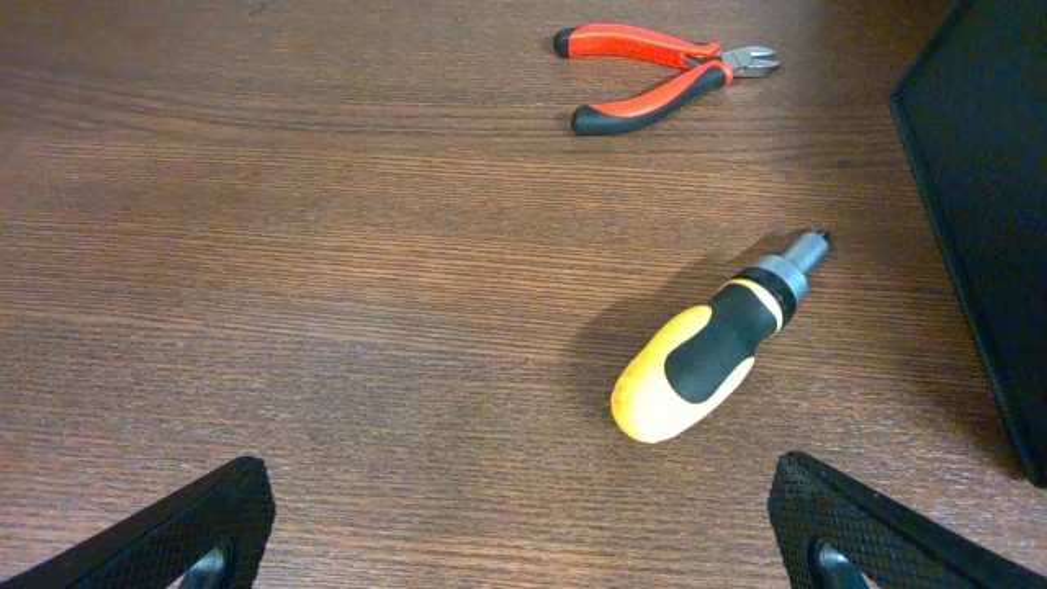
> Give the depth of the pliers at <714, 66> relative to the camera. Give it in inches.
9.9in
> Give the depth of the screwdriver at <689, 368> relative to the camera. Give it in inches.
6.4in
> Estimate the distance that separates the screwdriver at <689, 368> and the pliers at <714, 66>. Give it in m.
0.165m
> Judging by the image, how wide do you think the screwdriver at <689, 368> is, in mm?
24mm
